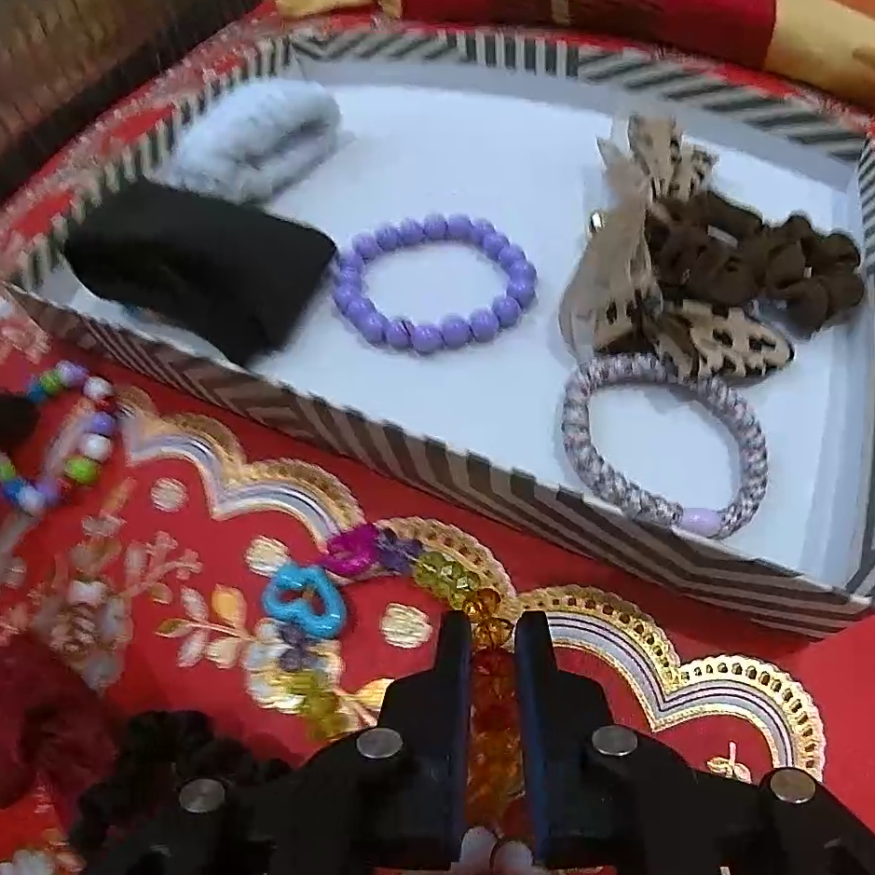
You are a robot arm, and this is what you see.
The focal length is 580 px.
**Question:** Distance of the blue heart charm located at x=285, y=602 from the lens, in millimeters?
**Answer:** Roughly 146 mm from the viewpoint.

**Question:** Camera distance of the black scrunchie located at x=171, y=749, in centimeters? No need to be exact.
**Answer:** The black scrunchie located at x=171, y=749 sits about 12 cm away.

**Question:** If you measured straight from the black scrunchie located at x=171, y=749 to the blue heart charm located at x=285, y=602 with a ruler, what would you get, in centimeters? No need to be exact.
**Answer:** Looks like 5 cm.

